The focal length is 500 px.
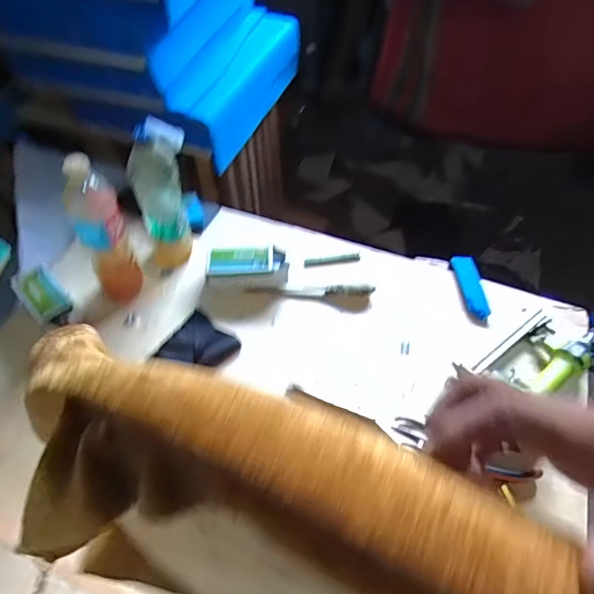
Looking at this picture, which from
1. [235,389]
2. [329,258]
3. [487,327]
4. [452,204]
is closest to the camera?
[235,389]

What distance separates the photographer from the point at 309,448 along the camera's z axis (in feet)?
0.76

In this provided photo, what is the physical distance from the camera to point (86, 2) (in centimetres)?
93.4

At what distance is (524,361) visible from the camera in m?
0.81

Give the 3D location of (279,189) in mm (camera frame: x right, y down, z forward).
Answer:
(-56, -345, 1596)

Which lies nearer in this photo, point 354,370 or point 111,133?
point 354,370

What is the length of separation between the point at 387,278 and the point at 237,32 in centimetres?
74.6

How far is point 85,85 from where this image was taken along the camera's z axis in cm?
99.7

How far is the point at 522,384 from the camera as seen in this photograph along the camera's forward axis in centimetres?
77.6

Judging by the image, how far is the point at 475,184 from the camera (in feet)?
5.63

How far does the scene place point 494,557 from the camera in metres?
0.20

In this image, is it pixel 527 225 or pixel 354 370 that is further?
pixel 527 225

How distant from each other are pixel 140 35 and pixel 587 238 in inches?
58.84

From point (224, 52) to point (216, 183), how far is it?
1.042 feet

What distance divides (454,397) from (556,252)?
1.61 m

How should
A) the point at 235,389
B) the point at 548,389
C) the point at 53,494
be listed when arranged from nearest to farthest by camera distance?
the point at 235,389 < the point at 53,494 < the point at 548,389

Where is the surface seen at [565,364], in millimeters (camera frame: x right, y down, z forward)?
(418, 105, 776)

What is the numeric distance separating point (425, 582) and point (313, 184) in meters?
1.53

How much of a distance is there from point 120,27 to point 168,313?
570 millimetres

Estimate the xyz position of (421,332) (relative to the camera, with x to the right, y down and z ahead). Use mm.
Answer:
(213, 60, 855)

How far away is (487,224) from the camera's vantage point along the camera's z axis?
1666mm

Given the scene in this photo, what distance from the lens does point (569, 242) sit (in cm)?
168.0
